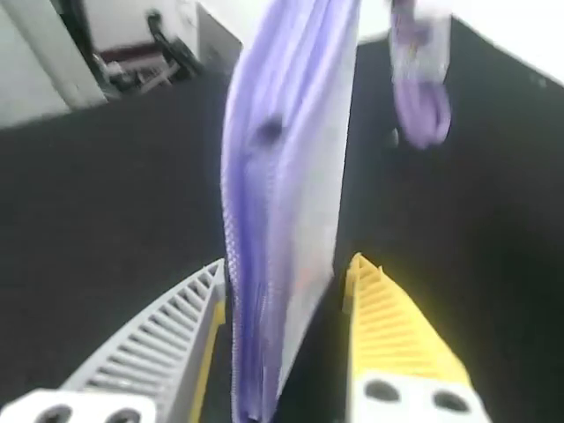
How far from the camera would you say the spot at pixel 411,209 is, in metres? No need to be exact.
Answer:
0.36 metres
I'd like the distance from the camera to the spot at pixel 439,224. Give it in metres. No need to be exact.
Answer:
0.35 metres
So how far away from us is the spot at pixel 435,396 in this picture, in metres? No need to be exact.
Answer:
0.08 metres
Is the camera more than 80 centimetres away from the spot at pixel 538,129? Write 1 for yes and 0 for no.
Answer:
0
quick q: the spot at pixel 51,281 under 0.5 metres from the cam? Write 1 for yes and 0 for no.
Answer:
1
